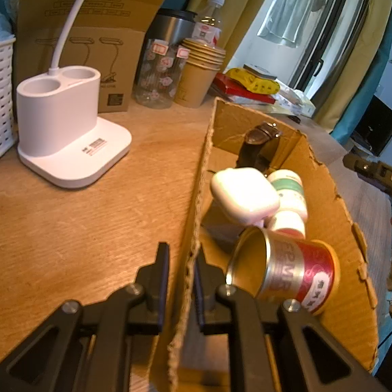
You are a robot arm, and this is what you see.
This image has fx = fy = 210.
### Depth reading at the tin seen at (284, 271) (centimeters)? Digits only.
9.9

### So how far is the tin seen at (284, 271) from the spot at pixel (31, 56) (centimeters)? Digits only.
29.4

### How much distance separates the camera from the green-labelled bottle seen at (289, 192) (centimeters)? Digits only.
17.3

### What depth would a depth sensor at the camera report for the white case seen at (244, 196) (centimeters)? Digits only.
13.5

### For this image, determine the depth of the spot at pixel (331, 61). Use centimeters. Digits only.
112.0

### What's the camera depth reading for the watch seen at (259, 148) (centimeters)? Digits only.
19.2

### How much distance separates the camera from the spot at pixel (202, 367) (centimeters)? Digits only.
9.8

